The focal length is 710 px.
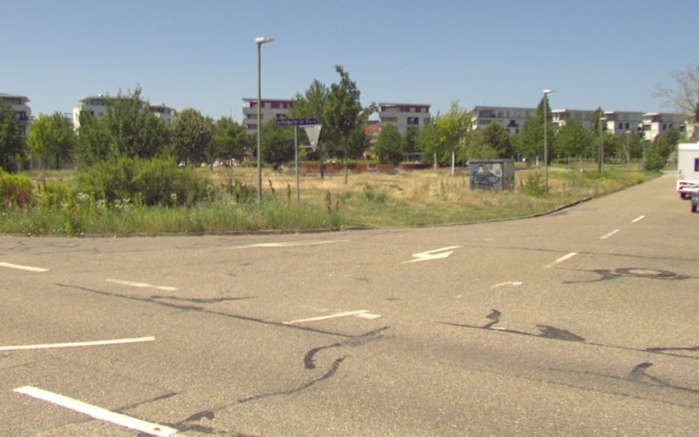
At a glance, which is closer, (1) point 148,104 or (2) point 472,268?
(2) point 472,268

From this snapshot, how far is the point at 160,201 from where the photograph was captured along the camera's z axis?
65.0ft

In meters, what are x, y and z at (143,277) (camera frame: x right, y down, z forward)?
(-3.26, 0.92, 11.04)

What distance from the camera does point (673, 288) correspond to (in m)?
10.7

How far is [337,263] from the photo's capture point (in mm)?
12889

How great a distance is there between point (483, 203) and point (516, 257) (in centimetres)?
1599

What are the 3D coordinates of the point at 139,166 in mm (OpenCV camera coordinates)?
(-6095, -1460, 20009)

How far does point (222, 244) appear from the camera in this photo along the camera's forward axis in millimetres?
17107

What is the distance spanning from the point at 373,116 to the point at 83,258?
27337 mm

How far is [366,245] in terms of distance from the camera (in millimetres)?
16759

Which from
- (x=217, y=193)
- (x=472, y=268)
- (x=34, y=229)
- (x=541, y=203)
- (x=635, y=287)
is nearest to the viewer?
(x=635, y=287)

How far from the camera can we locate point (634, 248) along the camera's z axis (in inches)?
617

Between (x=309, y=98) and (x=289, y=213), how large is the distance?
33.8 m

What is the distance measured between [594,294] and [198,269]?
6032mm

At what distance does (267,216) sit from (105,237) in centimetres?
438

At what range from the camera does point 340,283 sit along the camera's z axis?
1056cm

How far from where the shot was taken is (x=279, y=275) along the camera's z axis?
1131cm

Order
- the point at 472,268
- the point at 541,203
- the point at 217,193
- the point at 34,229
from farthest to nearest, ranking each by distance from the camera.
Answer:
1. the point at 541,203
2. the point at 217,193
3. the point at 34,229
4. the point at 472,268

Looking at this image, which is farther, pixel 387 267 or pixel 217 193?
pixel 217 193

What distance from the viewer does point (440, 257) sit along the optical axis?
14.0 meters

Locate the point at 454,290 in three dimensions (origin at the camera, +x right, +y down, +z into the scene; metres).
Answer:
(1.33, 0.91, 9.97)

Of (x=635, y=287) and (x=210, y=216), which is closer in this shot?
(x=635, y=287)

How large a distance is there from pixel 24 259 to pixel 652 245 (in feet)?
42.9
